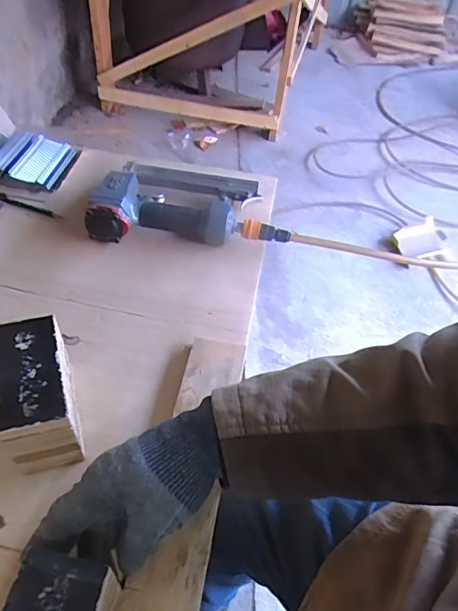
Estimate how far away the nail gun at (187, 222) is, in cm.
67.1
